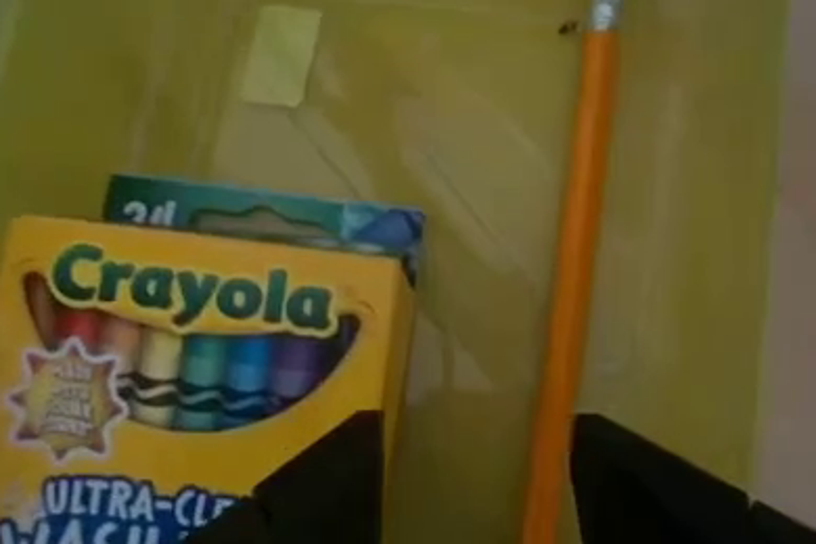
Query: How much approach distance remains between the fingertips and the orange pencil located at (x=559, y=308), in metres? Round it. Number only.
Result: 0.04
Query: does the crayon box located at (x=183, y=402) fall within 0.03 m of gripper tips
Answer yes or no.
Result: no
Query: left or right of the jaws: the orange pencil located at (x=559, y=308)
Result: right
